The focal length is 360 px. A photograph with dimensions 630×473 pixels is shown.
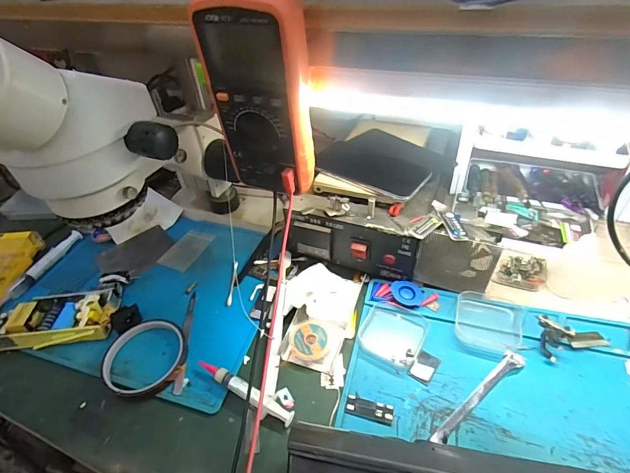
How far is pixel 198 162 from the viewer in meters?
0.44

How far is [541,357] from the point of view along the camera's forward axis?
1.220 feet

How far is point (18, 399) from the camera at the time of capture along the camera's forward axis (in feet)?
1.20

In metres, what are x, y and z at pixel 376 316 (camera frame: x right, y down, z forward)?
(0.070, 0.090, 0.415)

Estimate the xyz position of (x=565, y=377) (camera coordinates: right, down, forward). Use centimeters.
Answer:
(24.1, 13.5, 35.7)

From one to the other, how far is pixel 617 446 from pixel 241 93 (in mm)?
434

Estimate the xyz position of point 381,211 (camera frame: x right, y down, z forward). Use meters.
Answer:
(0.078, -0.030, 0.428)

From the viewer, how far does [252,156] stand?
36.1cm

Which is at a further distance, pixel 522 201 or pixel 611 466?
pixel 522 201

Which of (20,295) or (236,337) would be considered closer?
(236,337)

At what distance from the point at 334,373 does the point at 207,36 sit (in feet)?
1.08

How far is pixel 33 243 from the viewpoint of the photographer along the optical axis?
0.52 meters

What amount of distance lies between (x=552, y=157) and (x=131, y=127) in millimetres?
526

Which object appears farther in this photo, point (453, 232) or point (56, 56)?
point (56, 56)

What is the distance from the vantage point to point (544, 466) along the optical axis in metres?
0.25

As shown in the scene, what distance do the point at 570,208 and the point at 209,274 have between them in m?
0.50

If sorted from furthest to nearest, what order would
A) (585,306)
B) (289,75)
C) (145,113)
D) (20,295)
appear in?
(20,295) → (585,306) → (145,113) → (289,75)

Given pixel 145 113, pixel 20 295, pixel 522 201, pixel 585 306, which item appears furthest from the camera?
pixel 522 201

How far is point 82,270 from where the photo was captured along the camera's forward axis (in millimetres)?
500

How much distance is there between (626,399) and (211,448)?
37.6 centimetres

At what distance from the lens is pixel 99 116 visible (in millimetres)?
287

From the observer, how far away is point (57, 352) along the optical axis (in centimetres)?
40.3

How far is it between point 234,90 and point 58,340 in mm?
336
